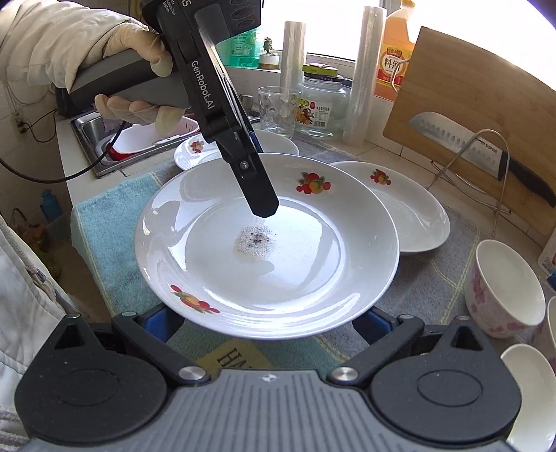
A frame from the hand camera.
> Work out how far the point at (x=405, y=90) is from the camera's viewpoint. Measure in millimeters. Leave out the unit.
350
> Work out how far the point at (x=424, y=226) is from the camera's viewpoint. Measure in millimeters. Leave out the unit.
281
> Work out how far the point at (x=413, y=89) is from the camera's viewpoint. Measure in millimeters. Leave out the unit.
339
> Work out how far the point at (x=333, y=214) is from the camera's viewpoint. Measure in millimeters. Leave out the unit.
194
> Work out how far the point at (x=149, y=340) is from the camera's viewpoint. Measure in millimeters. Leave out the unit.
68
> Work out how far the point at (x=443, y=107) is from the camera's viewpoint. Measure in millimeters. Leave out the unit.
314
